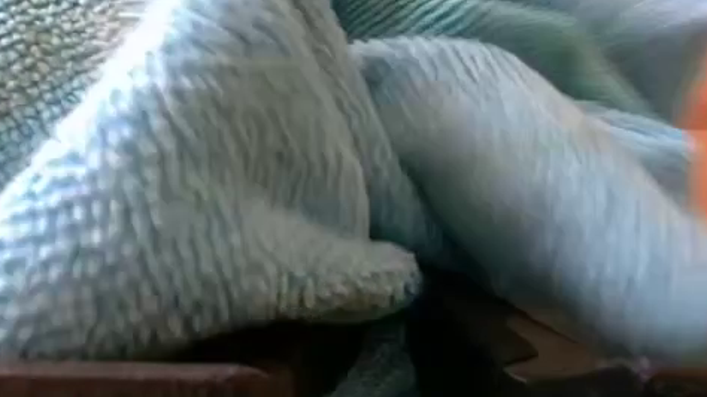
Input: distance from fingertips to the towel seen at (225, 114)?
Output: approx 58 mm
